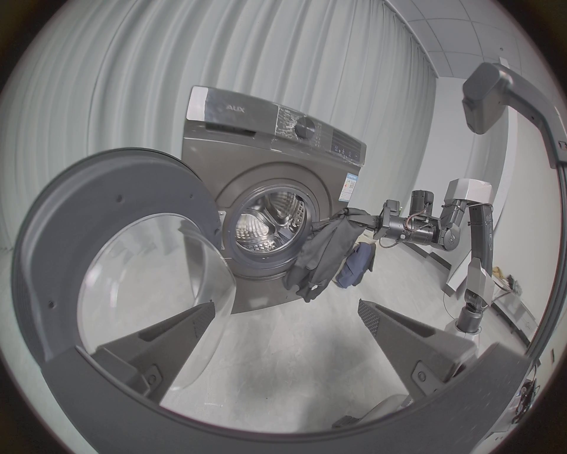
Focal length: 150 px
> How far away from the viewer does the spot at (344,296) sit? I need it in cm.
94.8cm
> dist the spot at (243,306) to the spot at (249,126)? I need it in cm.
71.0cm
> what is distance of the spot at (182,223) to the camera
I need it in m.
0.229m
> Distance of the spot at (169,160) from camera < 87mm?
no
